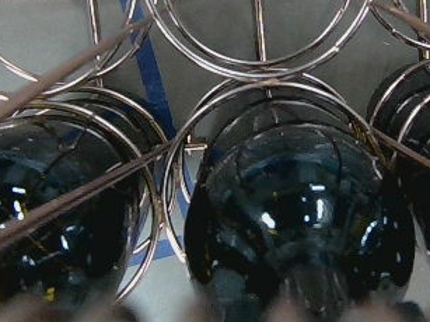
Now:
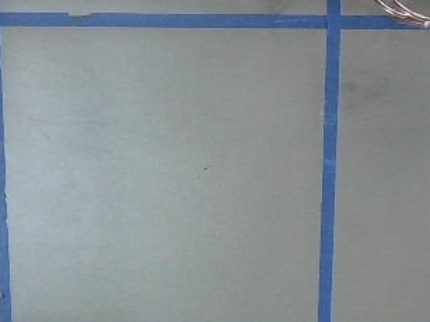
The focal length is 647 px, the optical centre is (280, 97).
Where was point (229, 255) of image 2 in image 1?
out of view
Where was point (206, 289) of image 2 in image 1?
out of view
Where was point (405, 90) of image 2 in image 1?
hidden
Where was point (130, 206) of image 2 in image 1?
out of view
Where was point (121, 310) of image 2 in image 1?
out of view
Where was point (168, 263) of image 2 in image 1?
out of view
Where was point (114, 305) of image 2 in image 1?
out of view
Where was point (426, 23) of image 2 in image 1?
hidden
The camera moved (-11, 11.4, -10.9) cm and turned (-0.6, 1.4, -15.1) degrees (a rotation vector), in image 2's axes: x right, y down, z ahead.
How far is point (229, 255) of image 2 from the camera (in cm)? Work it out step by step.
Match in image 1: out of view, so can't triangulate
Estimated depth ≈ 49.0 cm
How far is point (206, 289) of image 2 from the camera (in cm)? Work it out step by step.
Match in image 1: out of view, so can't triangulate
Estimated depth ≈ 49.3 cm
